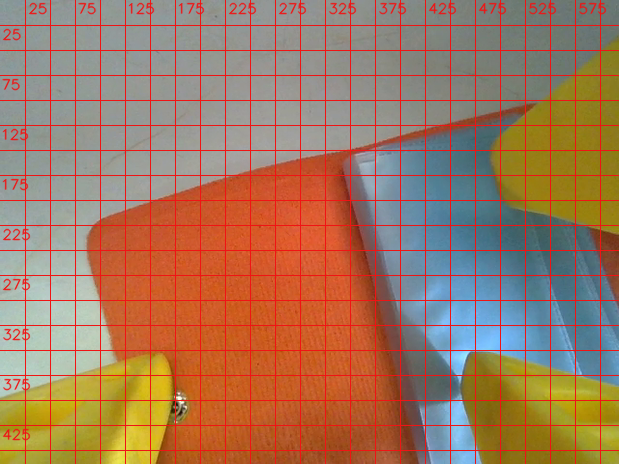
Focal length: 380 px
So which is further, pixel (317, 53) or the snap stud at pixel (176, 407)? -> pixel (317, 53)
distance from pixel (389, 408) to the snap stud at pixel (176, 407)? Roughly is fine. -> 6 centimeters
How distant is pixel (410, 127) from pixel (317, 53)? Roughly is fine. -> 4 centimeters
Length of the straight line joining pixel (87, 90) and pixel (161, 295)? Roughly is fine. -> 6 centimeters
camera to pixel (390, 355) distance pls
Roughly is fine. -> 11 centimeters
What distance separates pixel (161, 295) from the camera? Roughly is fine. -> 10 centimeters
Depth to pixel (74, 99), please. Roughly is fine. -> 10 centimeters
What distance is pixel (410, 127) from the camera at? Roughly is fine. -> 12 centimeters
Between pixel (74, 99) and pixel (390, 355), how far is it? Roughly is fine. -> 11 centimeters
